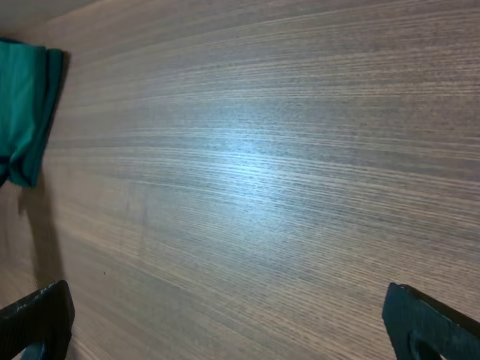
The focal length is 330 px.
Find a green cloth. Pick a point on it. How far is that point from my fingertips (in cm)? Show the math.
Where the fingertips would meet: at (235, 298), depth ≈ 9.5 cm
Green cloth: at (29, 65), depth ≈ 54.3 cm
Ahead = object depth - fingertip depth = 54.3 - 9.5 = 44.8 cm
Right of the fingertips ≈ -34.9 cm
Down from the fingertips ≈ -22.7 cm
Straight-line distance = √(ahead² + right² + down²) = √(44.8² + (-34.9)² + (-22.7)²) = 61.2 cm
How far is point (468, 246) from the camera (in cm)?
20.7
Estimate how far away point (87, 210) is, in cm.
47.3
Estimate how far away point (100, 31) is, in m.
0.511
